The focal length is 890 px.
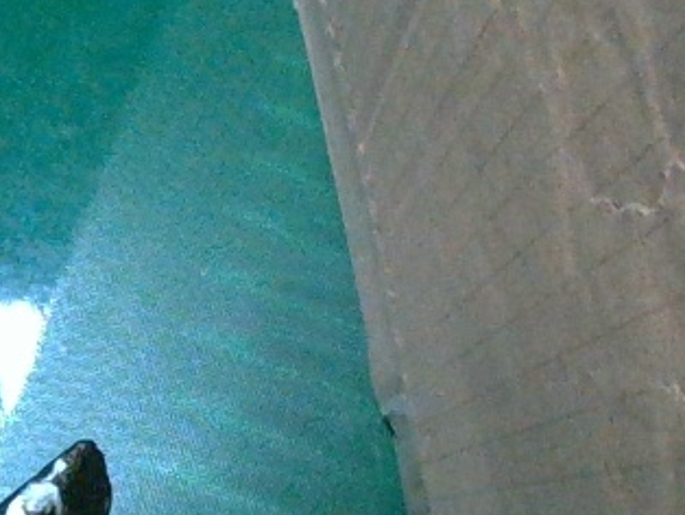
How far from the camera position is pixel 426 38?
157 millimetres

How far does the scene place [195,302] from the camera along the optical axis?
0.885 feet

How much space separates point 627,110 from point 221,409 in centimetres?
19.0

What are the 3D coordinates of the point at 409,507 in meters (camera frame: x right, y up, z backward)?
(0.019, -0.071, -0.249)

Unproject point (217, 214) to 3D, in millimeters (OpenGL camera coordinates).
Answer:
(-39, 13, -280)

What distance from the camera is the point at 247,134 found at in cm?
28.9

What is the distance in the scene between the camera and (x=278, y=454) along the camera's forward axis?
0.258m

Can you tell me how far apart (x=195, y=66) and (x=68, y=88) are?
0.132 ft

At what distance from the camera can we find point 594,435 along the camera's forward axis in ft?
0.356

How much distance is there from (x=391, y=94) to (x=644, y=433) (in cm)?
10.7

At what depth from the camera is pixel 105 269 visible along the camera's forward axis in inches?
10.65

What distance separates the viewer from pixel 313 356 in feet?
0.878

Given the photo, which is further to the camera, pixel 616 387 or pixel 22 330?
pixel 22 330

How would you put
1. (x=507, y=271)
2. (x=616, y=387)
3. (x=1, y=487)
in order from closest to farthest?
(x=616, y=387)
(x=507, y=271)
(x=1, y=487)

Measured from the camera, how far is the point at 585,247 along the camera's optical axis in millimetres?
105

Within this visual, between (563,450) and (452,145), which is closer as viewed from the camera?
(563,450)

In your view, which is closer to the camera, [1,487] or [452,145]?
[452,145]

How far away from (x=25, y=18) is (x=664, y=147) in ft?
0.841

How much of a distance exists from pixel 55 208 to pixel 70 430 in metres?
0.068

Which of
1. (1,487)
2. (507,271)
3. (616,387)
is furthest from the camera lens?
(1,487)

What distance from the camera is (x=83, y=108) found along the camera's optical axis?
28.6cm

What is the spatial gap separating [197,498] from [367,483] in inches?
1.91

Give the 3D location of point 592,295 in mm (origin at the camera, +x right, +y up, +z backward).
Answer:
(30, -5, -105)
